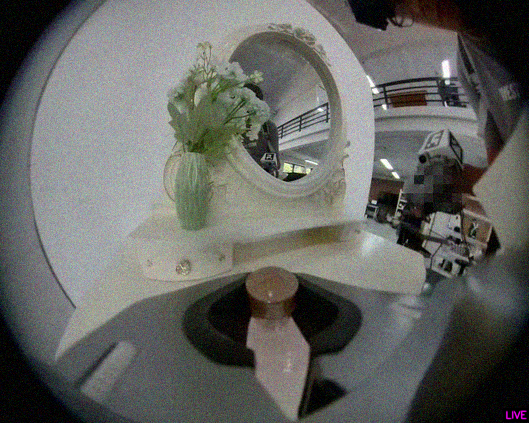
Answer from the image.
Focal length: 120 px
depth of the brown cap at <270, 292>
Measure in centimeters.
7.7 centimeters

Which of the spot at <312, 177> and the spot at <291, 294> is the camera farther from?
The spot at <312, 177>

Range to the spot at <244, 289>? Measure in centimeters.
8.2 centimeters

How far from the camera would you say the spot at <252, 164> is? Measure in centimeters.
32.6 centimeters

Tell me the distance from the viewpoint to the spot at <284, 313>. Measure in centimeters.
7.5 centimeters

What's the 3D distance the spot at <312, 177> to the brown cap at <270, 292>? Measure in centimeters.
46.7 centimeters

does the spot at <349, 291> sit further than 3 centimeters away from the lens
Yep

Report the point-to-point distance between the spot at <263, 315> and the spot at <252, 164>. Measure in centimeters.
32.9 centimeters

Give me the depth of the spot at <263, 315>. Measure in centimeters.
7.5 centimeters

